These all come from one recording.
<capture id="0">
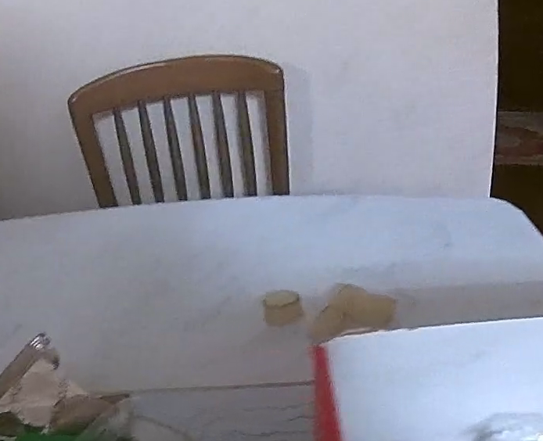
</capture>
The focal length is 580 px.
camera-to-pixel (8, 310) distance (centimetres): 52
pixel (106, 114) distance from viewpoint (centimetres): 123
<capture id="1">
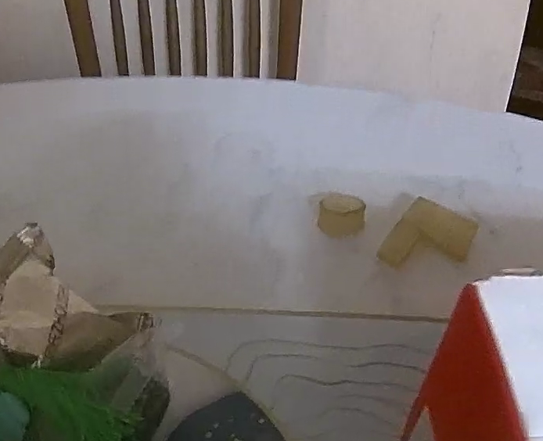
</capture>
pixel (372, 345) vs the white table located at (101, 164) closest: pixel (372, 345)
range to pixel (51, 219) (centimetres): 38
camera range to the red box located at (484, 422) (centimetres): 18
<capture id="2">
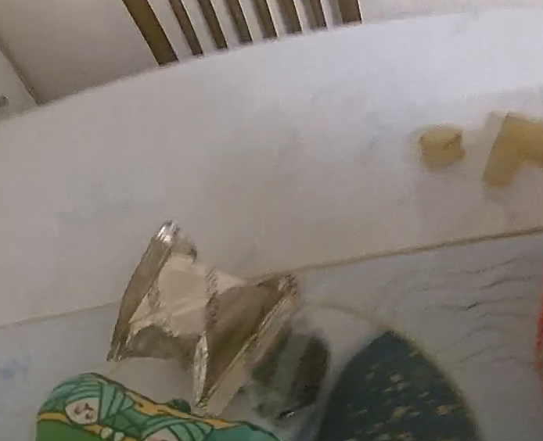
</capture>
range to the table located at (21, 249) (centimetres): 45
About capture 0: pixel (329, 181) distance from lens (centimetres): 142
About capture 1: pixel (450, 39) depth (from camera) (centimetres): 122
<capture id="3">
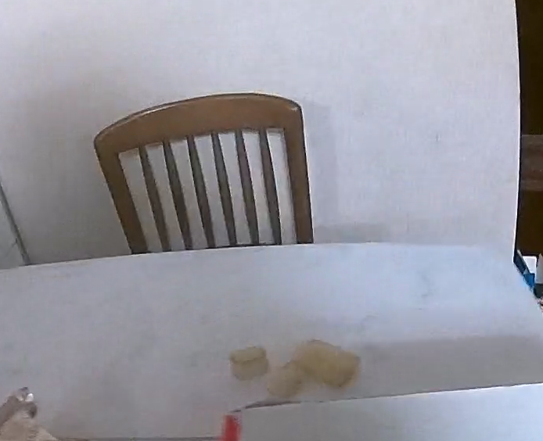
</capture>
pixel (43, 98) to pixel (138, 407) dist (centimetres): 103
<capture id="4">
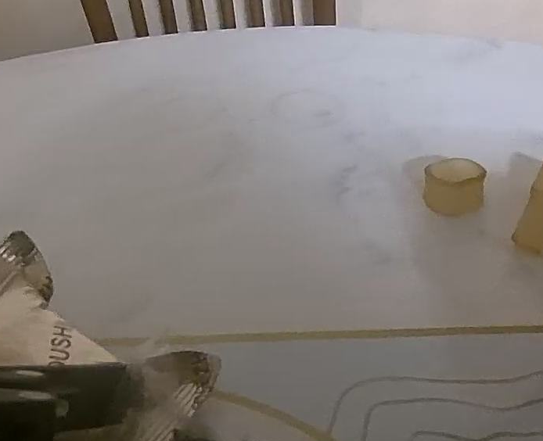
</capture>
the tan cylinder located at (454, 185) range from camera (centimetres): 27
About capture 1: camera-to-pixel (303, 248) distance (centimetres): 37
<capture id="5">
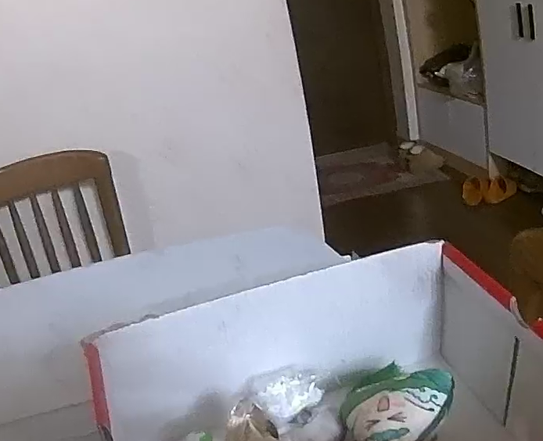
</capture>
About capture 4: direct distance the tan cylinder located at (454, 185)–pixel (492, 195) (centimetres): 3
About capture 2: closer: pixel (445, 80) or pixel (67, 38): pixel (445, 80)
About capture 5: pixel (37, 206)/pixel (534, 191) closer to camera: pixel (37, 206)
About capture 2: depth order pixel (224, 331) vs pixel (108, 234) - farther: pixel (108, 234)
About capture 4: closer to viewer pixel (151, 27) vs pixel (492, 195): pixel (492, 195)
